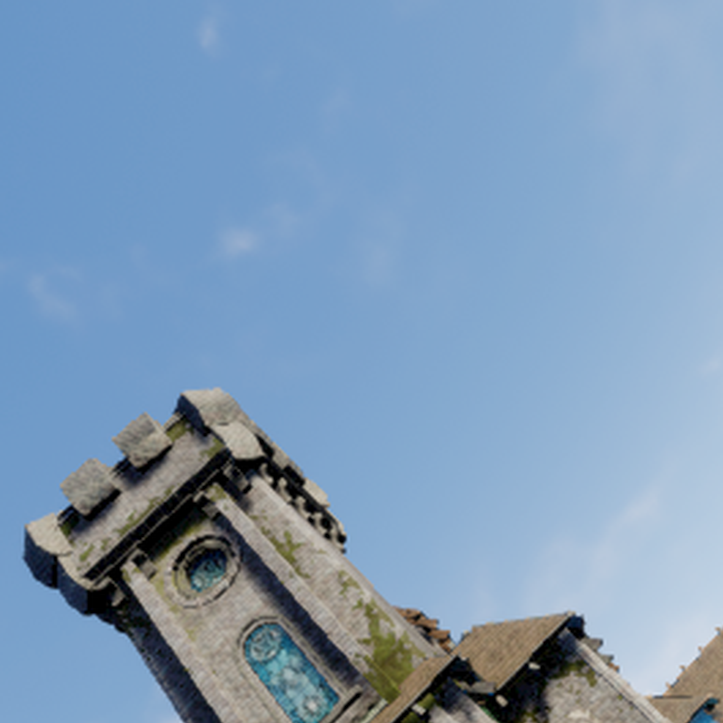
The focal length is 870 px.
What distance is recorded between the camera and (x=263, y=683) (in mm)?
23789

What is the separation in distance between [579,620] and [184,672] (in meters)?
11.2

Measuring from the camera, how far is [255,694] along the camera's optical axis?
23.6 metres

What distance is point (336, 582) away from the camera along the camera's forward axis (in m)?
24.8

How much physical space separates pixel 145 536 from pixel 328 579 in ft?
21.6

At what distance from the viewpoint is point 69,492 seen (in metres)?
30.3

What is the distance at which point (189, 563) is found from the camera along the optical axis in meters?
27.7

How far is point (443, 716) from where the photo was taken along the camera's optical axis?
20.5 metres

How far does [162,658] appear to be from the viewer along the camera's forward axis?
85.2 feet

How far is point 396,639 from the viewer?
22811mm

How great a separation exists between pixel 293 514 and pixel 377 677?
6780 mm

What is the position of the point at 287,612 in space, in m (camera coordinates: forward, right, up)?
(24.76, -1.94, -7.16)

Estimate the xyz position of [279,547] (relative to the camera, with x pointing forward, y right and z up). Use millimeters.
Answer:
(26605, -2283, -5685)

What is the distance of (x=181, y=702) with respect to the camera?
2474 centimetres

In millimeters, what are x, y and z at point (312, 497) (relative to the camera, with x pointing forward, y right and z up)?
(32194, -1591, -5115)

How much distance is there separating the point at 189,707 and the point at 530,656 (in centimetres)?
943
